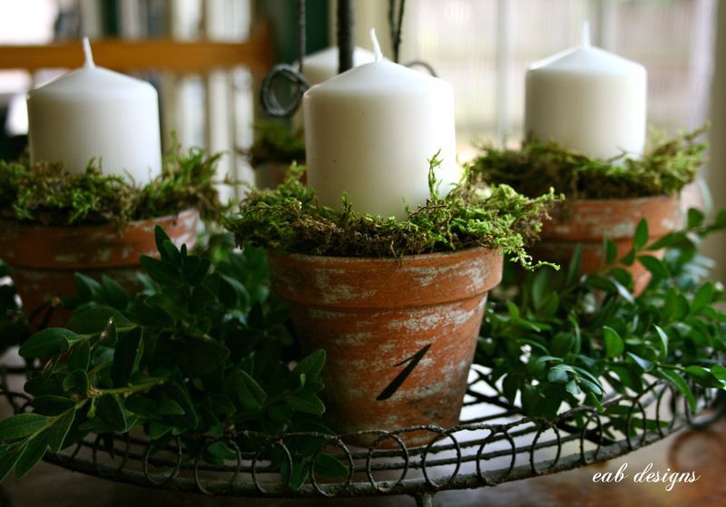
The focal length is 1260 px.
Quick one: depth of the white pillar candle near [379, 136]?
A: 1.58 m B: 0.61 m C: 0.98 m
B: 0.61 m
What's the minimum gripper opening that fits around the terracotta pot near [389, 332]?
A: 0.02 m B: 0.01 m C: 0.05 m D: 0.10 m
D: 0.10 m
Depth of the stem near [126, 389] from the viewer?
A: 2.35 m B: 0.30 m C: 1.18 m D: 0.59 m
D: 0.59 m
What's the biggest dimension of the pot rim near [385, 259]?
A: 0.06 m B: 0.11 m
B: 0.11 m
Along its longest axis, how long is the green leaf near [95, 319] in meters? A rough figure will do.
0.03 m.
